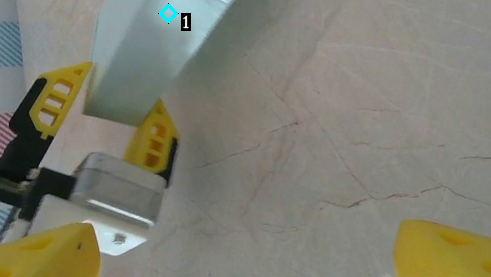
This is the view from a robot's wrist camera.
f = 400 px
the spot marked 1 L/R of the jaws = left
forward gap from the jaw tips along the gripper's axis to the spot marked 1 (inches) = 5.3
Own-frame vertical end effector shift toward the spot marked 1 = up
